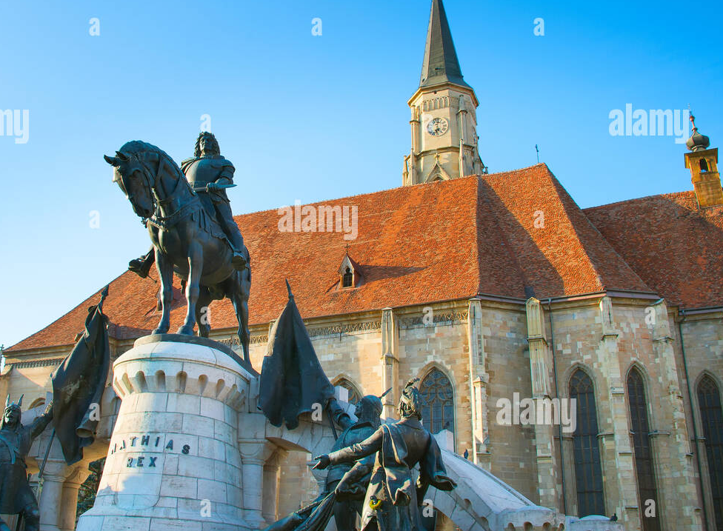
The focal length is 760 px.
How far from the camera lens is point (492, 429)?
71.5 ft

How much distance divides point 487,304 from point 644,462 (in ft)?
20.2

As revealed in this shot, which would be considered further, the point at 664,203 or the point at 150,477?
the point at 664,203

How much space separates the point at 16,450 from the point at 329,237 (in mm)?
21533

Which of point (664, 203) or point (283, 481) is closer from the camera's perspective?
point (283, 481)

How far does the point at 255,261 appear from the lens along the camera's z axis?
29.9 meters

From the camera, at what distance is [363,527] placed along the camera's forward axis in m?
6.87

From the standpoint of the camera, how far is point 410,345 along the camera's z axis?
78.1 ft

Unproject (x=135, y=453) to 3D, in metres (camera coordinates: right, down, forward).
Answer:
(-2.62, 2.17, 8.72)

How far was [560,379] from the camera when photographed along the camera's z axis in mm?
22906

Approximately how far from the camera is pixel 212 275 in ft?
34.3

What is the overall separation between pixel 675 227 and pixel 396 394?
12.6 meters

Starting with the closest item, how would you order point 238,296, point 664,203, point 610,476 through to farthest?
point 238,296 → point 610,476 → point 664,203

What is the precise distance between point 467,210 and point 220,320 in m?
9.75

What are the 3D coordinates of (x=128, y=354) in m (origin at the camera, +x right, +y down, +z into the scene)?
(-2.89, 1.10, 9.33)

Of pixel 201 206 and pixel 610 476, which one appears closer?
pixel 201 206

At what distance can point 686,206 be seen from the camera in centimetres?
2882

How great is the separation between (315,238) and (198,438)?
21.6 metres

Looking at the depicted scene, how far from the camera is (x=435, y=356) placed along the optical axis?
923 inches

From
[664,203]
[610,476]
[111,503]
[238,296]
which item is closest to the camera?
[111,503]

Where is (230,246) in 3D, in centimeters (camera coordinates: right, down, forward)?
(-179, -25, 1030)

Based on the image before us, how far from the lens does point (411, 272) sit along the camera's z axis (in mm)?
25691

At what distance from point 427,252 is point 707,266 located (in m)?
9.22
